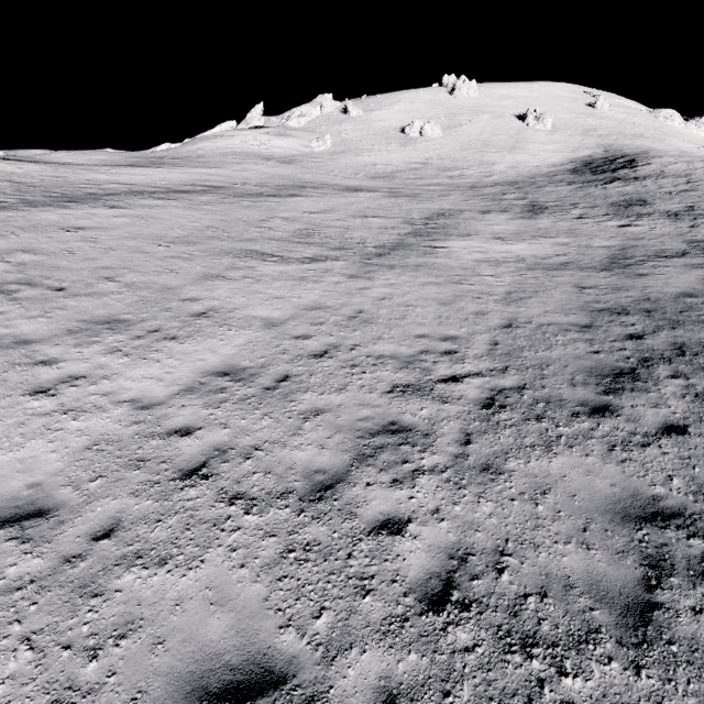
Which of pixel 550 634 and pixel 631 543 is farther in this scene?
pixel 631 543

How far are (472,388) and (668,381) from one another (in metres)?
4.46

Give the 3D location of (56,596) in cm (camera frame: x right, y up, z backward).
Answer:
(-351, -291, -418)

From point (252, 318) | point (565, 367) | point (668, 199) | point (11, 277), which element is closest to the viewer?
point (565, 367)

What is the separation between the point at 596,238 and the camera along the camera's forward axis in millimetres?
19453

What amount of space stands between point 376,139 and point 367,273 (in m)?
65.3

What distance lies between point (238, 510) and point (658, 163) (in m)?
61.6

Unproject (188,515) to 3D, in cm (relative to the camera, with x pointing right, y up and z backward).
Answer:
(-238, -238, -512)

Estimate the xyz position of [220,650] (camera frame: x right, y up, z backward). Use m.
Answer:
(-1.41, -3.21, -3.79)

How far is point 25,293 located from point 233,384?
793 centimetres

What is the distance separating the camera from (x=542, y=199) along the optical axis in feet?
102

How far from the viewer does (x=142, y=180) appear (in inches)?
1134

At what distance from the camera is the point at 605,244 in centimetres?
1828

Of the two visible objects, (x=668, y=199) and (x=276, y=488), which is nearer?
(x=276, y=488)

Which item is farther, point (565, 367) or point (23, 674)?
point (565, 367)

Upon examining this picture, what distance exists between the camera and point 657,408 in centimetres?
717

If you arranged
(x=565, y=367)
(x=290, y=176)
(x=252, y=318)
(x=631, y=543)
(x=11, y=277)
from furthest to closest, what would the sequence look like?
(x=290, y=176)
(x=11, y=277)
(x=252, y=318)
(x=565, y=367)
(x=631, y=543)

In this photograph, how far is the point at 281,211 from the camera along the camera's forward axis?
73.5 feet

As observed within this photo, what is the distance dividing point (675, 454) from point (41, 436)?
440 inches

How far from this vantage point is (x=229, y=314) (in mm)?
10602

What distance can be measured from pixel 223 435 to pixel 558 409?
6663 millimetres

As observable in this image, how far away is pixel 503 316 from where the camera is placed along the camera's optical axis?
11.2 m

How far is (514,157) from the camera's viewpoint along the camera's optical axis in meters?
59.2
